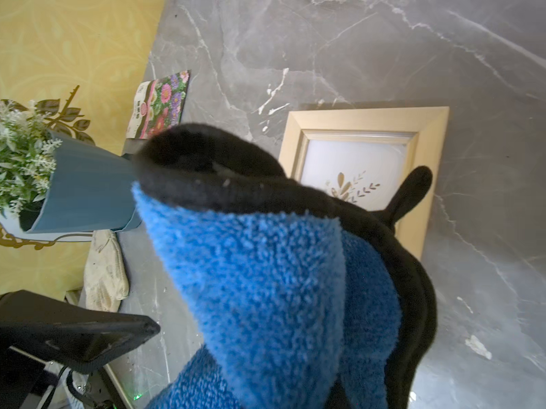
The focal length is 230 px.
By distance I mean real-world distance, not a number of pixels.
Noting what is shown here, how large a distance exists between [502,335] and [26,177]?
0.48 meters

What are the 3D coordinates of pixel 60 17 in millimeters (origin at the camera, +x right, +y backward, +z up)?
(-355, -407, 292)

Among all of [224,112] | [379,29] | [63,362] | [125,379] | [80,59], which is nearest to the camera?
[63,362]

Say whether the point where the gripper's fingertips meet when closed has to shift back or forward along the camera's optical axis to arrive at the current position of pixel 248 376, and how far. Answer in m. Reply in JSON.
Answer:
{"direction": "back", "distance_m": 0.047}

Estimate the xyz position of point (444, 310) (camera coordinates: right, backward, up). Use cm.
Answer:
(12.7, -16.2, -7.3)

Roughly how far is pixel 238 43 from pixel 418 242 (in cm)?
33.5

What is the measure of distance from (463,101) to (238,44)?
0.29 metres

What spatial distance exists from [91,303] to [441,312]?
1.770ft

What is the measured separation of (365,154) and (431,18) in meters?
0.12

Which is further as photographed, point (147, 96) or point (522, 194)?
point (147, 96)

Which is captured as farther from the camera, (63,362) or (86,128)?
(86,128)

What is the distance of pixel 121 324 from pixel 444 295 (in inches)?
8.52

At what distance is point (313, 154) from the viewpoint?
234 millimetres

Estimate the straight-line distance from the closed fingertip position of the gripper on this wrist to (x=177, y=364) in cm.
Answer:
29.3

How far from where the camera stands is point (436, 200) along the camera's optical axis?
17.4 cm

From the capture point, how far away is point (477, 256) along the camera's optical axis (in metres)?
0.16

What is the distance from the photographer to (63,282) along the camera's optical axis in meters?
0.52

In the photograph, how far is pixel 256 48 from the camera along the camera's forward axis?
0.31m

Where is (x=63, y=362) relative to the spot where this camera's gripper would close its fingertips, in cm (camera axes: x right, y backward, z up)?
(-12.1, -3.8, -3.0)

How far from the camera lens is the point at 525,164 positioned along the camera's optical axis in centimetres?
14.8

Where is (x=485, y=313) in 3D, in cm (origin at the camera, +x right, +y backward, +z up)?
(14.7, -15.0, -7.0)

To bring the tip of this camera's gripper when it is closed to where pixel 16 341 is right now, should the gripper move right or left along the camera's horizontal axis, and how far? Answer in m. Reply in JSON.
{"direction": "left", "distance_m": 0.125}

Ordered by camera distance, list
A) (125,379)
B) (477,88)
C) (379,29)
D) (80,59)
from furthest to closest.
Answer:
1. (80,59)
2. (125,379)
3. (379,29)
4. (477,88)

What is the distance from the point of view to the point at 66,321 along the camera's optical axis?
0.12 metres

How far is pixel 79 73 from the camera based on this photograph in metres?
0.44

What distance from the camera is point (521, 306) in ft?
0.46

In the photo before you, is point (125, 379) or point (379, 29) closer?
point (379, 29)
